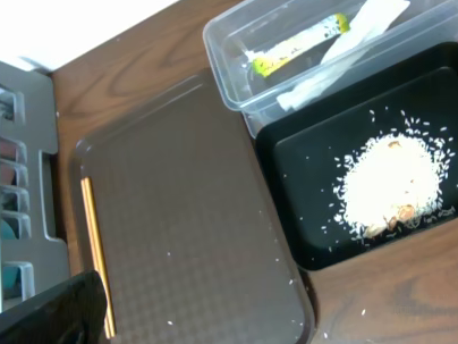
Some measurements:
[INFO] the brown tray at (x=210, y=317) lateral side relative to the gripper: Left
[INFO] the brown tray at (x=210, y=317) forward distance from tips along the gripper's axis: 271 millimetres
[INFO] the black tray at (x=434, y=86) approach depth from the jaw tips: 376 millimetres
[INFO] Hand cam up/down from the gripper axis for the brown tray at (x=210, y=317): Down
[INFO] the black tray at (x=434, y=86) side-to-side offset from the jaws: 184 millimetres to the right
